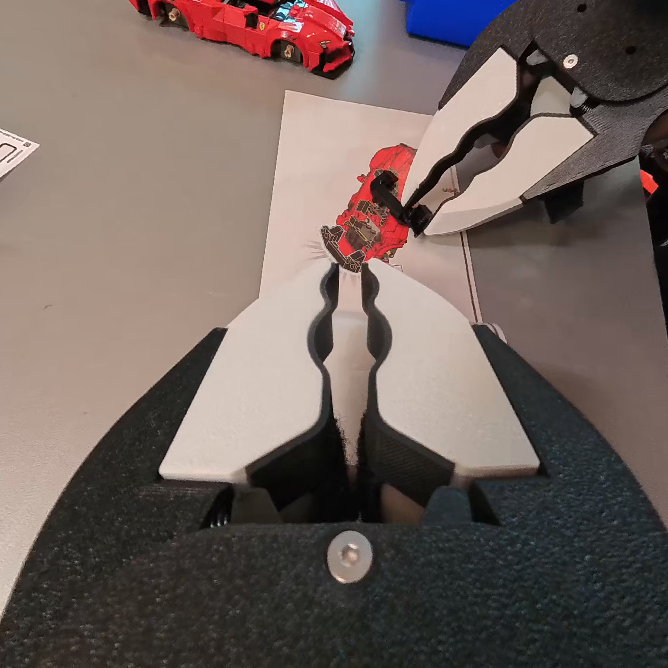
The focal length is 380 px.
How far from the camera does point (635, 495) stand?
0.200 ft

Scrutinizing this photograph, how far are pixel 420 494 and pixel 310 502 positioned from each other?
0.105 meters

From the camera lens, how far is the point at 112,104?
23.9 cm

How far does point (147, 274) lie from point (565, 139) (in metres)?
0.218

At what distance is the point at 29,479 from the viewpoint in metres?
0.166

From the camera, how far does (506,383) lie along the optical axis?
0.260 feet

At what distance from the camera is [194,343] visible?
0.193m

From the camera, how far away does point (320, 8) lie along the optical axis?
0.888 ft

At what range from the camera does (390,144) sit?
0.855ft

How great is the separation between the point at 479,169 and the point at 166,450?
0.903 feet

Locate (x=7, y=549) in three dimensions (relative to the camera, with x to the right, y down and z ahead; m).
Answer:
(-0.119, 0.077, 0.158)

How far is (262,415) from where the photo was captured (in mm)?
77

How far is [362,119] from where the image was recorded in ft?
0.871

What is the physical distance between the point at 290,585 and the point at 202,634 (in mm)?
10

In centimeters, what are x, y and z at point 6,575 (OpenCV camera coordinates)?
(-11.7, 8.4, 15.5)

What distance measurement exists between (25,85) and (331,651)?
33.1cm

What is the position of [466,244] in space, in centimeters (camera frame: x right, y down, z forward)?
(8.6, -6.0, 23.8)
